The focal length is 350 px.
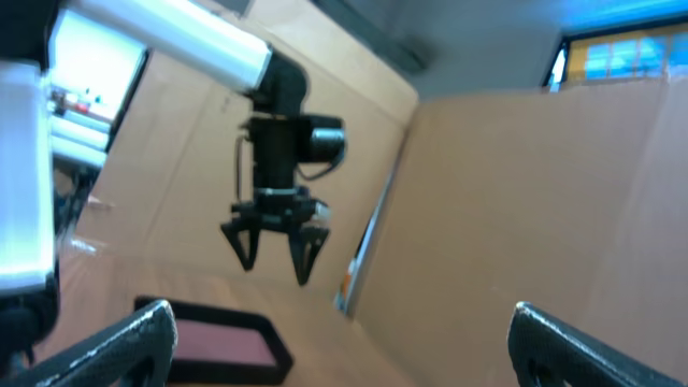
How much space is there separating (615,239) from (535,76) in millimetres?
2189

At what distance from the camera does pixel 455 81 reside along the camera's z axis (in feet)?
10.070

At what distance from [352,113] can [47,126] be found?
0.798 meters

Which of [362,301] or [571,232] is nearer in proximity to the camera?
[571,232]

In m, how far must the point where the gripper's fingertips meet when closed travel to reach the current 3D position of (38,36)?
0.345

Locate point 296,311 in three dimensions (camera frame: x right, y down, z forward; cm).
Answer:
(-12.9, 34.5, 100.9)

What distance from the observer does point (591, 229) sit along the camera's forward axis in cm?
61.7

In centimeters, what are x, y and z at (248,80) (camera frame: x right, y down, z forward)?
(-10.2, -12.4, 38.5)

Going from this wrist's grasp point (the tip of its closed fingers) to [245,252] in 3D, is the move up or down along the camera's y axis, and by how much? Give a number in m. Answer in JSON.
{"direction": "down", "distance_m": 0.049}

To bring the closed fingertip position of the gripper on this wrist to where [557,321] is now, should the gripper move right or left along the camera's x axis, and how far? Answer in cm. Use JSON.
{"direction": "right", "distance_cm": 4.9}

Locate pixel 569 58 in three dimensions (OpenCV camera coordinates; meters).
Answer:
(1.451, -0.849, 2.195)

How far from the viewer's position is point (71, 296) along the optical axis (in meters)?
0.615

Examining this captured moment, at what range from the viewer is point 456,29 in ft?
10.496

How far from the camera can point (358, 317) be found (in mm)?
1070

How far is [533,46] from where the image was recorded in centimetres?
246.2

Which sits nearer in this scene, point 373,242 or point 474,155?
point 474,155

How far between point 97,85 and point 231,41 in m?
2.807

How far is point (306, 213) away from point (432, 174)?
641 mm

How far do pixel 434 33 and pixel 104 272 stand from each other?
3.530 m

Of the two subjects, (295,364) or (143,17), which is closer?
(143,17)

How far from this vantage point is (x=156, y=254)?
86.1 cm

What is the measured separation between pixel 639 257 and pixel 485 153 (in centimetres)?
39.0

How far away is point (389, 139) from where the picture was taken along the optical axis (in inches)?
43.91

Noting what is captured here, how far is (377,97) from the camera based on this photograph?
1.062 metres

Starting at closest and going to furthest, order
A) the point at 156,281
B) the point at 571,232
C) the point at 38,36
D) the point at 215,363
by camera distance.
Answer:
the point at 38,36 < the point at 215,363 < the point at 571,232 < the point at 156,281

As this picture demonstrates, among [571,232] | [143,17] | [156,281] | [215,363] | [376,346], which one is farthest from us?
[376,346]

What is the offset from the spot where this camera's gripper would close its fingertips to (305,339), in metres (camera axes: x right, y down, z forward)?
(-0.085, 0.325, 0.755)
